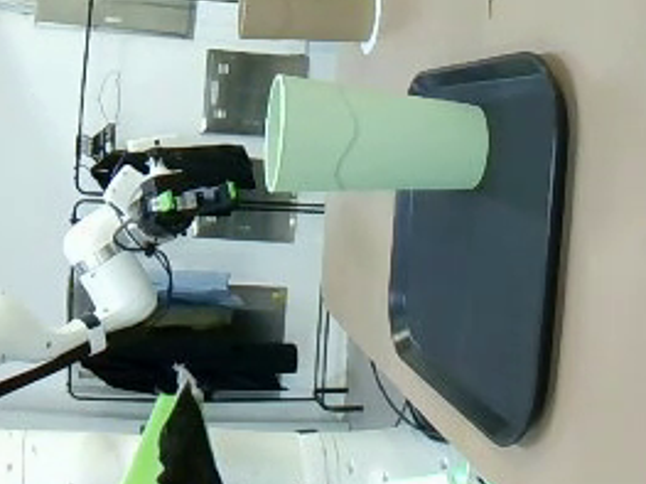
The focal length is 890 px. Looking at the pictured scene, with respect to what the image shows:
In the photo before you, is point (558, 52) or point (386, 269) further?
point (386, 269)

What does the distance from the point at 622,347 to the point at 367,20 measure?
0.66 meters

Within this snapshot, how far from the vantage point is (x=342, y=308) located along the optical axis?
113.1cm

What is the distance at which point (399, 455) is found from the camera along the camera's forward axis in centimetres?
109.1

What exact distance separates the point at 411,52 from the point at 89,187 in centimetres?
364.0

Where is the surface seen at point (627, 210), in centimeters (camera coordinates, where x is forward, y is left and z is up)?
(45.8, -16.2, 1.6)

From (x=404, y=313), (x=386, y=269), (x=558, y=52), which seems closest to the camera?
(x=558, y=52)

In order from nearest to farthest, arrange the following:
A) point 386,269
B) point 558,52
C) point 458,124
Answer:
1. point 558,52
2. point 458,124
3. point 386,269

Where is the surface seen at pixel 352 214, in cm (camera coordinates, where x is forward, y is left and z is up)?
(108.9, -3.5, 3.3)

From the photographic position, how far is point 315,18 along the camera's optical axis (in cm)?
101.1

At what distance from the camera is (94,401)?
436.2 centimetres

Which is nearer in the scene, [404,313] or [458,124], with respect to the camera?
[458,124]

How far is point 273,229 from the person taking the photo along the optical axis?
4445 millimetres

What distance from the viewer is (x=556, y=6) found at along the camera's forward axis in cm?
54.8

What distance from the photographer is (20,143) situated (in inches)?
165.37

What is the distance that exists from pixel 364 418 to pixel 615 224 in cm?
394.8

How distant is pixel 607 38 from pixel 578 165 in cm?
7.9

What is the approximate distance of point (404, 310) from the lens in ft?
2.75

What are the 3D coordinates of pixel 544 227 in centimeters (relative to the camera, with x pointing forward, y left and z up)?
(53.9, -13.6, 0.8)

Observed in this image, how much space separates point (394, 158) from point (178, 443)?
0.52 m

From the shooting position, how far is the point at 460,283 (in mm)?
691

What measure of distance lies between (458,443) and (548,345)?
19.1cm

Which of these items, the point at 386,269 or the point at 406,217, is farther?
the point at 386,269
